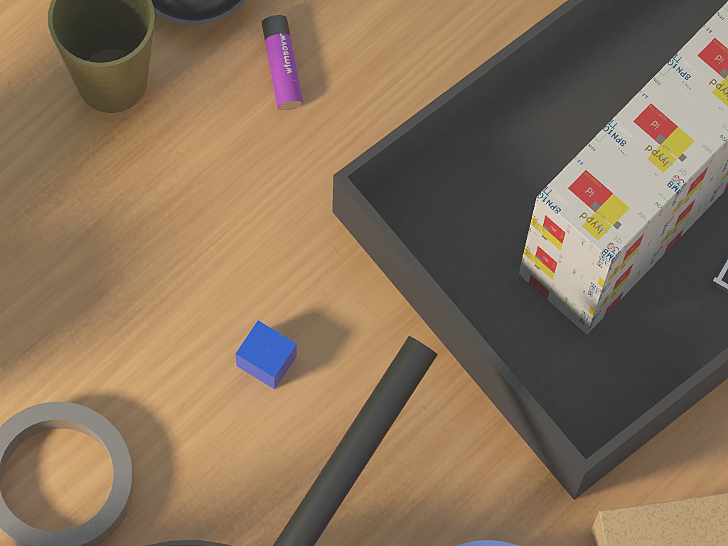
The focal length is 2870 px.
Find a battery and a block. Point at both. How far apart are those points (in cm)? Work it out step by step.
Battery: pixel (282, 62), depth ≈ 198.9 cm
Block: pixel (266, 355), depth ≈ 191.3 cm
Gap in the image plane ≈ 20.1 cm
Depth gap = 198.9 − 191.3 = 7.6 cm
Total distance = √(gap in the image plane² + depth gap²) = √(20.1² + 7.6²) = 21.5 cm
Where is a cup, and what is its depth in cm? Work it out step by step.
Location: (104, 43)
Opposite edges: (61, 56), (149, 56)
Size in pixels = 149 − 61 = 88 px
Actual size ≈ 6.2 cm
Depth = focal length × actual size / size in pixels = 2870 × 6.2 / 88 = 202.2 cm
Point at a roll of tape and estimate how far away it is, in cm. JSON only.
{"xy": [91, 428], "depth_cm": 190.1}
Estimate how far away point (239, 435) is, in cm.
192.6
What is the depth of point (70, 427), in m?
1.92
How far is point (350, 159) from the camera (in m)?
1.99
